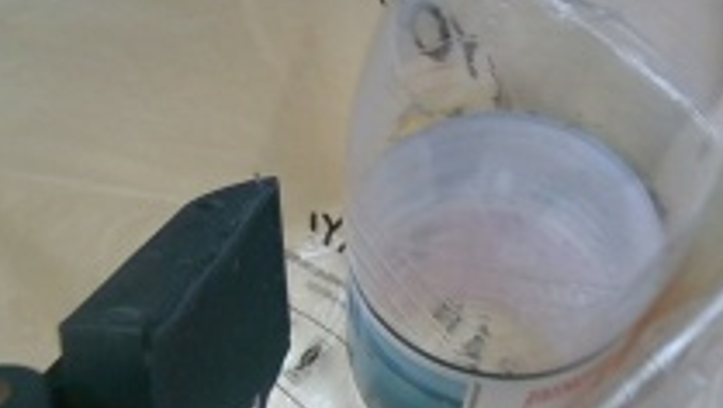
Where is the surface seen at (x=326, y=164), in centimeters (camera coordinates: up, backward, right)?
(1.5, -28.2, -1.2)

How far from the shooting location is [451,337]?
12.9 centimetres

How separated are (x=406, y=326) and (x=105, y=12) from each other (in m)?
0.12

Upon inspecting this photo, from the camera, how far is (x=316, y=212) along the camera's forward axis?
0.966ft

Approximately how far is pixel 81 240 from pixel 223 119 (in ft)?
0.18

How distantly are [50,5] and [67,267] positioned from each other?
0.281 feet

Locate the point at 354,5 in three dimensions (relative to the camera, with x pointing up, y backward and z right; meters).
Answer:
(0.061, -0.231, -0.002)

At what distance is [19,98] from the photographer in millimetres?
202

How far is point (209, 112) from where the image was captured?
240 mm

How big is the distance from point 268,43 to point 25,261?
0.09 metres

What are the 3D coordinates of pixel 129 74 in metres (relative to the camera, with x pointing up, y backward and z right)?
(0.036, -0.215, -0.062)

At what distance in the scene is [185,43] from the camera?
8.58 inches

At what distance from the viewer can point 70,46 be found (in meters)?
0.20

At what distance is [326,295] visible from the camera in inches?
10.97

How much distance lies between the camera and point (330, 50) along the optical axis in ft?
0.80

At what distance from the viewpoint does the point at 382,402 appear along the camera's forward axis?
0.16 metres
